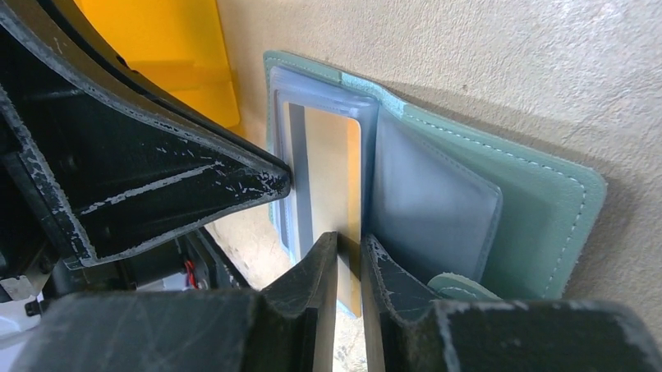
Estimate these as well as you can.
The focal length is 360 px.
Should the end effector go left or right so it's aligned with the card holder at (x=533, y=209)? right
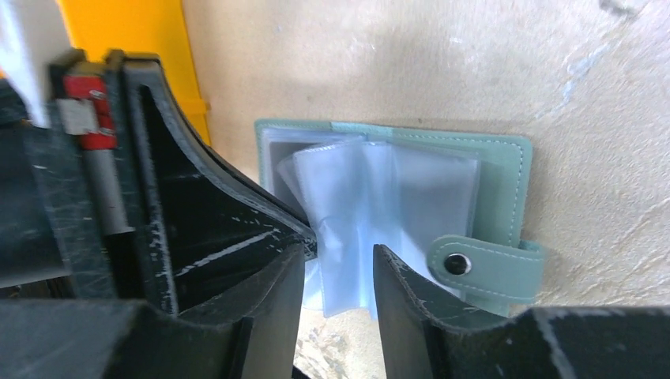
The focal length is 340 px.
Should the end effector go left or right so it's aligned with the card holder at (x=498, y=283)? right
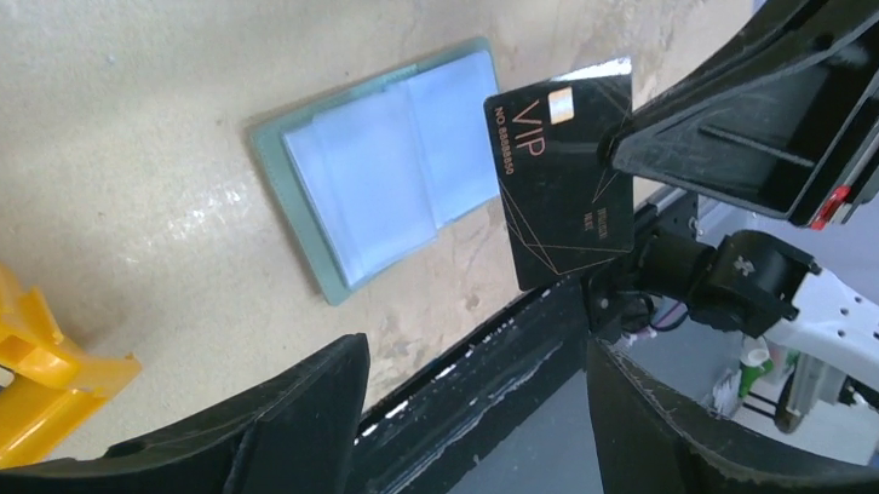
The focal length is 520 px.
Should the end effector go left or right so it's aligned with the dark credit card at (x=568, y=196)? right
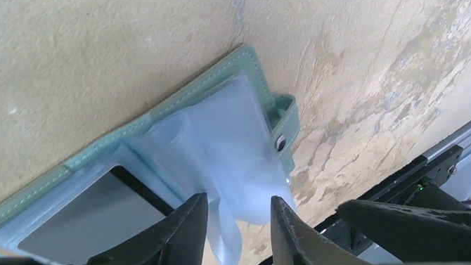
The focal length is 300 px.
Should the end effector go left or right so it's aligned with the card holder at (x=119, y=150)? left
